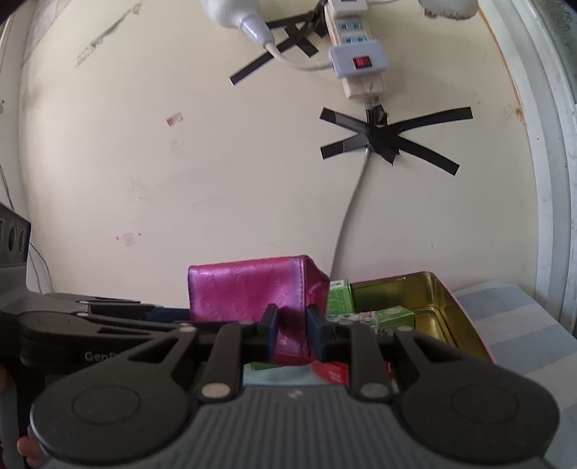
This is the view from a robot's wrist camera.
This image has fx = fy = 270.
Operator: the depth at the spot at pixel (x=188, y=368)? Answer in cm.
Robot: About 7.3 centimeters.
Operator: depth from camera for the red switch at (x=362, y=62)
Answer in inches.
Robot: About 9.8 inches.
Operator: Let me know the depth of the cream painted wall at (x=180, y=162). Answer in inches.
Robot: About 15.8 inches.
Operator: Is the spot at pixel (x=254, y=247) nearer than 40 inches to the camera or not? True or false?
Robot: True.
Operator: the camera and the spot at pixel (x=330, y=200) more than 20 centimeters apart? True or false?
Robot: True.
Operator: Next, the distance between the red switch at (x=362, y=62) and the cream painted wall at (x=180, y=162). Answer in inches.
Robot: About 12.6 inches.
